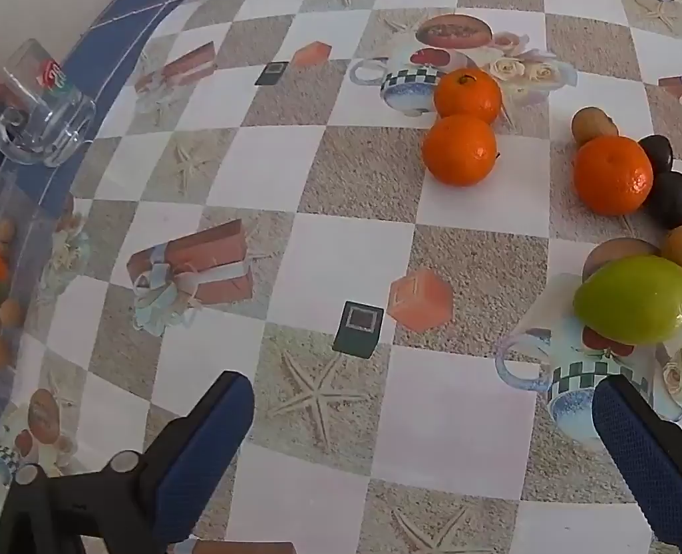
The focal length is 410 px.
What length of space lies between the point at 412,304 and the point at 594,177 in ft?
0.346

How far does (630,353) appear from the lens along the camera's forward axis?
0.493ft

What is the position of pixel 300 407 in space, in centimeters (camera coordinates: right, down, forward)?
(-2.1, 6.3, 19.1)

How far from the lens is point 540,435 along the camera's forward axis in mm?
153

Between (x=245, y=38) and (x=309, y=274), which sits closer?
(x=309, y=274)

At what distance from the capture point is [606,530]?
0.419 feet

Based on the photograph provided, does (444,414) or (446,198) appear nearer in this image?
(444,414)

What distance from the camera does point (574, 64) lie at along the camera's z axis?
0.209 metres

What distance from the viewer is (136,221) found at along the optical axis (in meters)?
0.268

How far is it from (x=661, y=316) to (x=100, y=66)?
0.583 meters

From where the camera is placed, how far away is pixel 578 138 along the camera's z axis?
7.09 inches

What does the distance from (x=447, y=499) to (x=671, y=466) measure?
0.119 meters

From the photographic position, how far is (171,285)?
238 mm

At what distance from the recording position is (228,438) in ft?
0.319

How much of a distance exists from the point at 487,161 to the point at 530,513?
16.6cm

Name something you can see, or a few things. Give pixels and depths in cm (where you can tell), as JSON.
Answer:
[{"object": "green apple", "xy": [636, 299], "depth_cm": 12.9}, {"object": "glass mug", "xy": [40, 106]}]

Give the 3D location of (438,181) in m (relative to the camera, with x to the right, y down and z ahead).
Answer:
(0.051, -0.051, 0.209)

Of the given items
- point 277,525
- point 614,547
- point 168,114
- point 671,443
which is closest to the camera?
point 671,443
